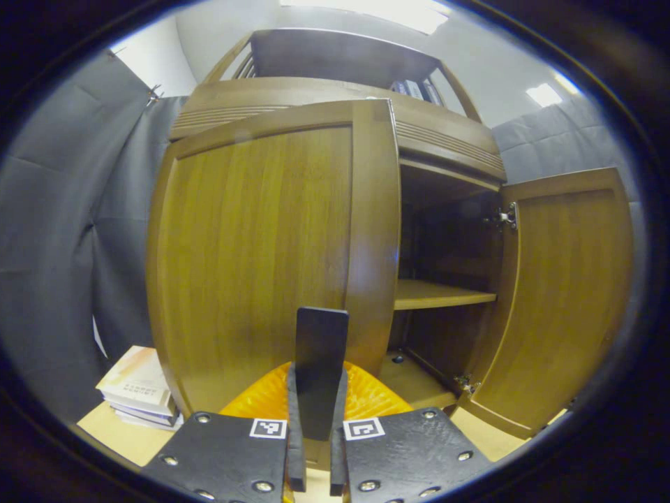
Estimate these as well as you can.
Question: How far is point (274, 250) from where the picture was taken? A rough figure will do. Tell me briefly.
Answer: 184 millimetres.

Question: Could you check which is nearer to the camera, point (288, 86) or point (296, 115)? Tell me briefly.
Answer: Going with point (296, 115).

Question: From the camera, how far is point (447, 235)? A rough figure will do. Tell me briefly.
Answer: Close to 518 millimetres.

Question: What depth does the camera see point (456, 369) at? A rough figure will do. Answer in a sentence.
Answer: I'd estimate 385 millimetres.

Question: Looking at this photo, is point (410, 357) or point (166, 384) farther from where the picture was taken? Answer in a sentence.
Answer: Point (410, 357) lies farther out.

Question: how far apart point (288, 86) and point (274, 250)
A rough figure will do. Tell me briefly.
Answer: About 304 millimetres apart.

